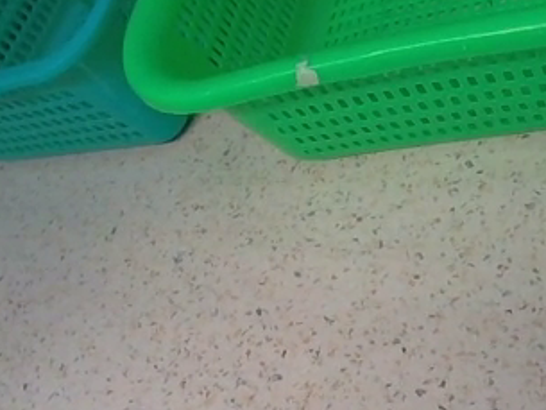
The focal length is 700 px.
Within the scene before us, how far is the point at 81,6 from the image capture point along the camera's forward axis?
62.1 centimetres

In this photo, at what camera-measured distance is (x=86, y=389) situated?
1.231ft

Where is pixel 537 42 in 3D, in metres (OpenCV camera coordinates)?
(0.086, -0.053, 0.227)

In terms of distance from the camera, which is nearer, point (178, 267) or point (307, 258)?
point (307, 258)

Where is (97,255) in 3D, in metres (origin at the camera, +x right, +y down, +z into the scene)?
(-0.106, 0.031, 0.433)

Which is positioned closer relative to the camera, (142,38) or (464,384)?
(464,384)

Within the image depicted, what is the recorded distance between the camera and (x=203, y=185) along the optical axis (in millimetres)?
419

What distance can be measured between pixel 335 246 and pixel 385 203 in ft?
0.106

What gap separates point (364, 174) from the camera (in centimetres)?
35.9

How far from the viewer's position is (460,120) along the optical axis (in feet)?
1.012

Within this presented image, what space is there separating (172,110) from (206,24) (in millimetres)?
88

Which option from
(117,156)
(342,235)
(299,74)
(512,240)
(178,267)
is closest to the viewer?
(299,74)

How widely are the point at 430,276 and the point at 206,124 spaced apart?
0.650 feet

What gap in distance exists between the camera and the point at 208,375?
1.110 feet

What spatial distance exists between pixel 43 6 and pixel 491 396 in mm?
504

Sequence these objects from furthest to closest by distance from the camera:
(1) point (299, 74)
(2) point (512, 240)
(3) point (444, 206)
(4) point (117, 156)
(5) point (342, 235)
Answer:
(4) point (117, 156) > (5) point (342, 235) > (3) point (444, 206) > (2) point (512, 240) > (1) point (299, 74)

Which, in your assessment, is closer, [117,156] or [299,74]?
[299,74]

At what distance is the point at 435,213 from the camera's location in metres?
0.323

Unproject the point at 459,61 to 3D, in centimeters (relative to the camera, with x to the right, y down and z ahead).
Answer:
(7.0, -5.4, 26.6)

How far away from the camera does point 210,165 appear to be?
1.394 ft

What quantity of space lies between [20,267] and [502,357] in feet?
1.061

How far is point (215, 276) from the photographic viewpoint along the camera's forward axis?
0.373 meters

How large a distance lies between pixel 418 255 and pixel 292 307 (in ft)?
0.215
